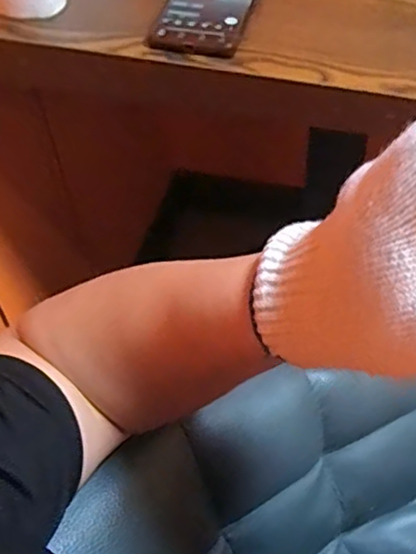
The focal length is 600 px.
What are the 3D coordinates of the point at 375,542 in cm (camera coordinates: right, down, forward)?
(15.8, 25.3, 52.8)

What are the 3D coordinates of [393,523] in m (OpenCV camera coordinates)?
(0.178, 0.238, 0.536)

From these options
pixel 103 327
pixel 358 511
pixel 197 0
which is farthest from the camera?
pixel 197 0

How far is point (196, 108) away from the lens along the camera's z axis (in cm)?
84.7

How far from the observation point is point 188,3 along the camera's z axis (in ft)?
1.924

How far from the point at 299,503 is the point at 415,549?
6.17 inches

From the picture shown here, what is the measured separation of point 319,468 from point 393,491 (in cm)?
9.6

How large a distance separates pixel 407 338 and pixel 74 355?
21.5 centimetres

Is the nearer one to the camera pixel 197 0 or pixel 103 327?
pixel 103 327

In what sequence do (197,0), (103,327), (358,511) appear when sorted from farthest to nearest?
(197,0), (358,511), (103,327)

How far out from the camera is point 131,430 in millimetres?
388

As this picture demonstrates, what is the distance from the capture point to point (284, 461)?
0.456 meters

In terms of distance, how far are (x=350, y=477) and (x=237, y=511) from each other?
0.362 feet

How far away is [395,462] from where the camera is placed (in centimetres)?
50.6

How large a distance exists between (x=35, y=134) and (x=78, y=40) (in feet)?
0.727

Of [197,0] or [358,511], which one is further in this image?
[197,0]

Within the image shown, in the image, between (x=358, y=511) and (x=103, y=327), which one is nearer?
(x=103, y=327)

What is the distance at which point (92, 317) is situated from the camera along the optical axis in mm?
345

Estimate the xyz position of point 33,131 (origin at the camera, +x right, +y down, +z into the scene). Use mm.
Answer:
(-195, -160, 772)

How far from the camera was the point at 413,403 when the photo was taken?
0.510 m

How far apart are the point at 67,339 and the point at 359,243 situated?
0.210m

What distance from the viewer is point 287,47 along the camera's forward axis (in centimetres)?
55.7

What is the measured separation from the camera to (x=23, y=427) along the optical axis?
31.1 centimetres
